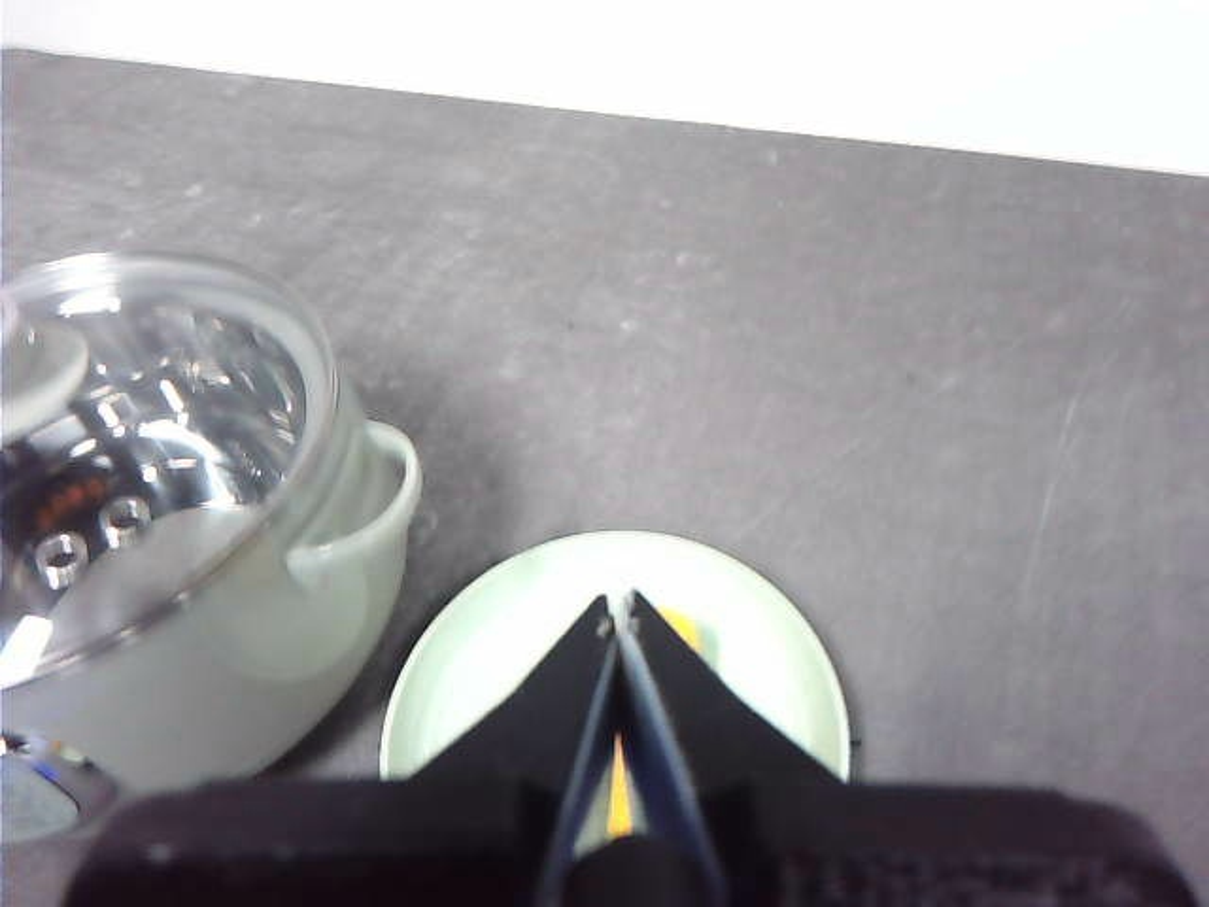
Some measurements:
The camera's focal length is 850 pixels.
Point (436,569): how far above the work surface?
0.0 in
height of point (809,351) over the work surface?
0.0 in
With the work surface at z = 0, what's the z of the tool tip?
10.5 in
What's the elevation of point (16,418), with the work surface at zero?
6.7 in
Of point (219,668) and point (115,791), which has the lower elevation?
point (115,791)
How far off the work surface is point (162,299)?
5.0 in
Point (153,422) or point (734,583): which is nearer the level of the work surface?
point (734,583)
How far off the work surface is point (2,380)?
7.1 in
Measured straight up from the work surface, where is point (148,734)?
3.6 in
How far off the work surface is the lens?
15.2 in
